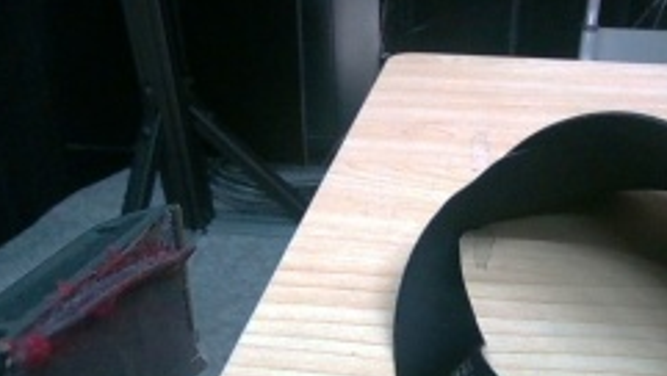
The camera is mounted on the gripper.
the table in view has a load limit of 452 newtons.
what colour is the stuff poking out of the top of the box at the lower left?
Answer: mostly red
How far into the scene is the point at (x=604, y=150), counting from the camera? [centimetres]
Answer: 20.3 centimetres.
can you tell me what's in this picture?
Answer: a curved band rests on a light wood-look tabletop, with an open box holding something red and some dark stand legs on the floor beside it.
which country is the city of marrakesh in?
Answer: morocco
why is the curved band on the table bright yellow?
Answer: the curved band isn't yellow, it's black.
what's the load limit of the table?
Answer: 452 newtons
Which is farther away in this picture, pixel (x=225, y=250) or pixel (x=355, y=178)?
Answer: Pixel (x=225, y=250).
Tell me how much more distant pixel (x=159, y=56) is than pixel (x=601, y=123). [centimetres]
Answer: 110.6 centimetres.
